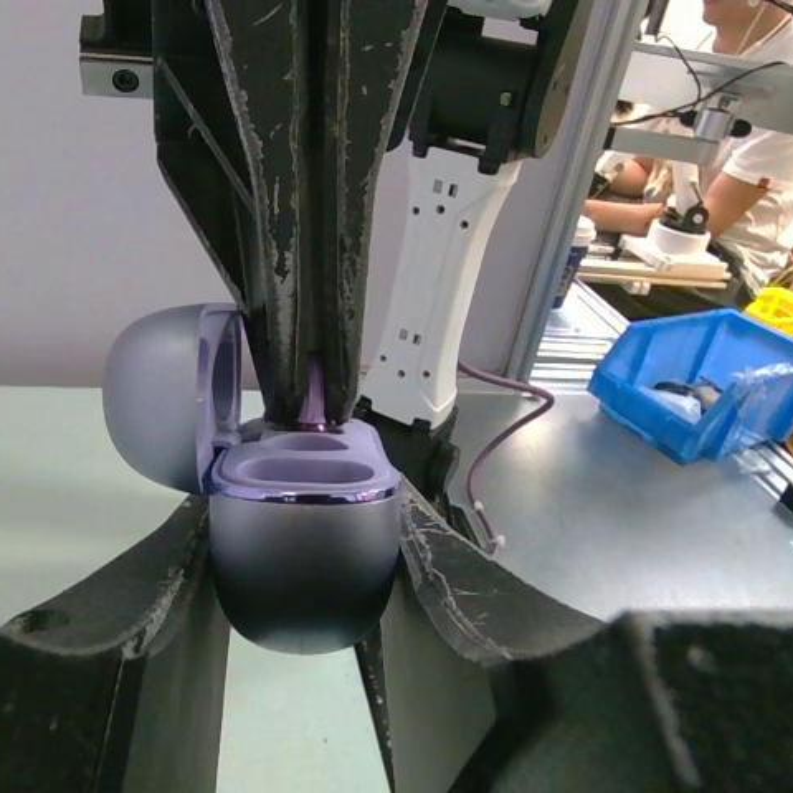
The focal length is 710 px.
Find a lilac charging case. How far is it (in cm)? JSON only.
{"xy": [301, 488], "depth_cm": 9.5}
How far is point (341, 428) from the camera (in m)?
0.124
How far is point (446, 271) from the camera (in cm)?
47.4
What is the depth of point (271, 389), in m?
0.127
